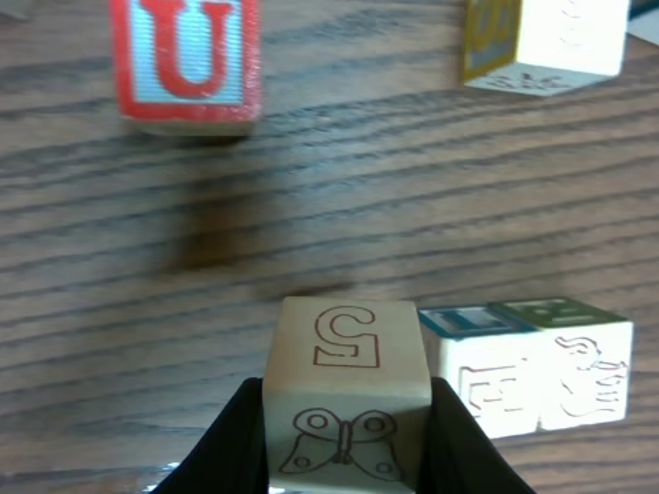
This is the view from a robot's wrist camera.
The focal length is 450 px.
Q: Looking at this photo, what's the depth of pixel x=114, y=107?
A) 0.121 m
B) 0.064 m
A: A)
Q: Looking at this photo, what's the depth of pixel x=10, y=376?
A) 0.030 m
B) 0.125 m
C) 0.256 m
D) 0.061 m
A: B)
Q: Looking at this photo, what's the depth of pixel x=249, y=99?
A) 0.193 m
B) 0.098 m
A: B)
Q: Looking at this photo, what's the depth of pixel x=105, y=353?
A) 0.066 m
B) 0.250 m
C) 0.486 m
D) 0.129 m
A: D)
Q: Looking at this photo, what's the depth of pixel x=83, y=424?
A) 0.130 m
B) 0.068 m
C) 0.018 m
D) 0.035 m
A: A)
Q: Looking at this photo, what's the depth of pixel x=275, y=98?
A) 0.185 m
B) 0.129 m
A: B)
